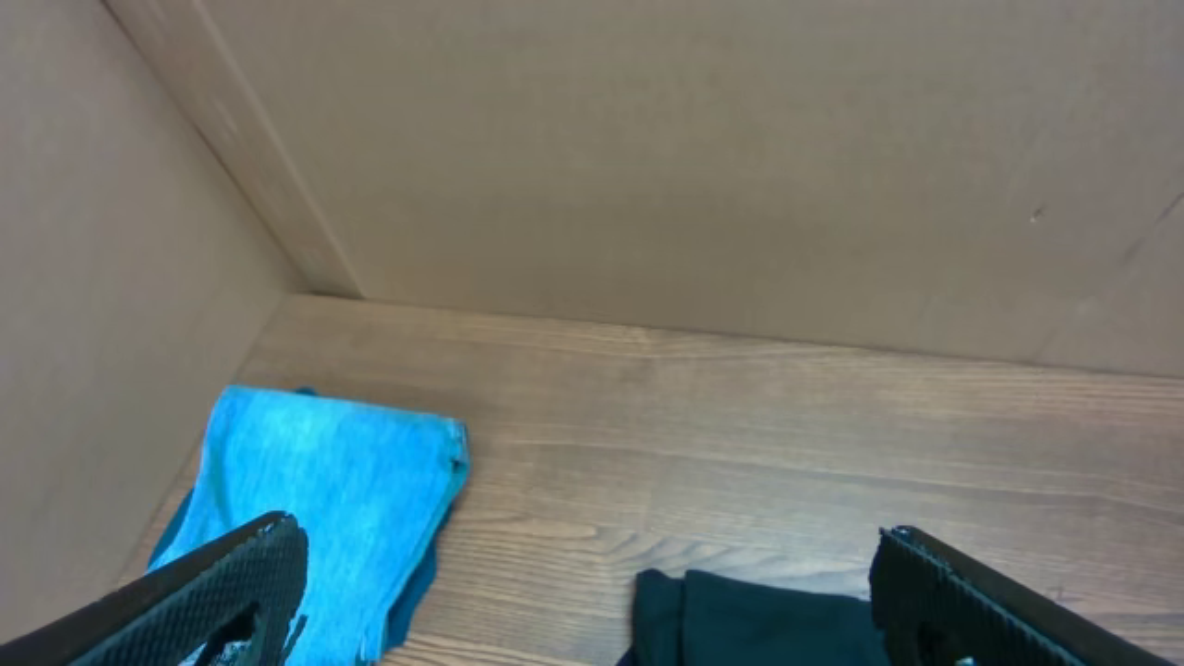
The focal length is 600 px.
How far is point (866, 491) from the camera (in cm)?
61.1
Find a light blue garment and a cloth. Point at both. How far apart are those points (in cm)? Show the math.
Light blue garment: at (356, 465), depth ≈ 55.5 cm
Cloth: at (709, 618), depth ≈ 53.3 cm
Difference in the image plane ≈ 34.9 cm
Depth difference = 55.5 - 53.3 = 2.2 cm
Straight-line distance = √(difference in the image plane² + depth difference²) = √(34.9² + 2.2²) = 35.0 cm
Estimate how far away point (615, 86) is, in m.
0.485
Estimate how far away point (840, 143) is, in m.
0.495
